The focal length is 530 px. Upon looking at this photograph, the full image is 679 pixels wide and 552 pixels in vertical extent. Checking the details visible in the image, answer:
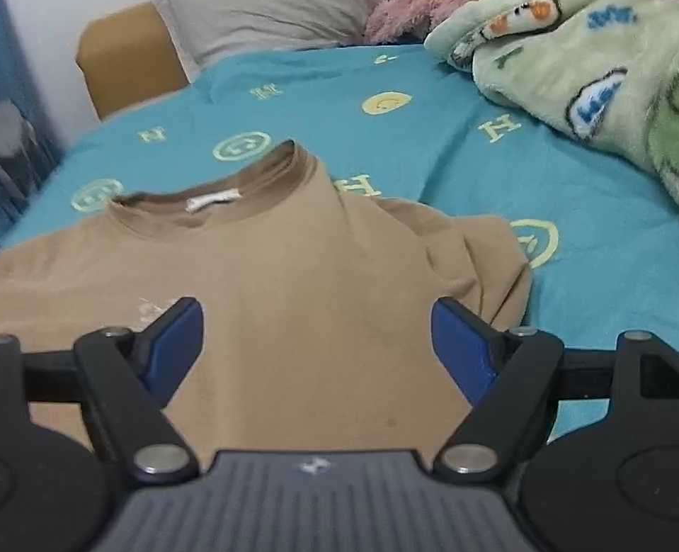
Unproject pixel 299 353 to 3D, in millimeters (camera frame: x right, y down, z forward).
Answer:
(-24, 48, 317)

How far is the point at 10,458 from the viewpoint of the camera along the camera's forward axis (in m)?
0.053

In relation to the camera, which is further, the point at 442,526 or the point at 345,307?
the point at 345,307

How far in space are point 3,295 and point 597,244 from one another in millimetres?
499

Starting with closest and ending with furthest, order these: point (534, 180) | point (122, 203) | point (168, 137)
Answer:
point (534, 180)
point (122, 203)
point (168, 137)

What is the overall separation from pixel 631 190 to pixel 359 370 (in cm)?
27.5

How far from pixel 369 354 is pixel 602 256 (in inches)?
7.33

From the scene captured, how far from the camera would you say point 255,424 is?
0.280 metres

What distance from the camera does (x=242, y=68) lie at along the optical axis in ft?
2.601

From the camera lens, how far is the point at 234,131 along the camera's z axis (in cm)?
66.9

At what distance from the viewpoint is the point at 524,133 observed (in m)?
0.504

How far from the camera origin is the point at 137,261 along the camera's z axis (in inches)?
17.62

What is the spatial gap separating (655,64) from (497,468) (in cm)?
43.4

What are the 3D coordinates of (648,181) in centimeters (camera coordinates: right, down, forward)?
(26.5, -7.0, 39.0)

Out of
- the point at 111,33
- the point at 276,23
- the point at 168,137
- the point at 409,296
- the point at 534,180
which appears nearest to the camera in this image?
the point at 409,296

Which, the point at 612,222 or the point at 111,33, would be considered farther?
the point at 111,33

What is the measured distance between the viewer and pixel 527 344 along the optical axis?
3.69 inches

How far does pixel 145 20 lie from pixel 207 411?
3.018 ft

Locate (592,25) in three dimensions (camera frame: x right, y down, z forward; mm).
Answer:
(275, -254, 468)

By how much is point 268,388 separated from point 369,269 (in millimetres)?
107

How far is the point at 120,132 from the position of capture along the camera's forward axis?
0.796 m

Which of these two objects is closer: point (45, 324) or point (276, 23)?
point (45, 324)

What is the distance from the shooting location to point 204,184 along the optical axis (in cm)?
51.4
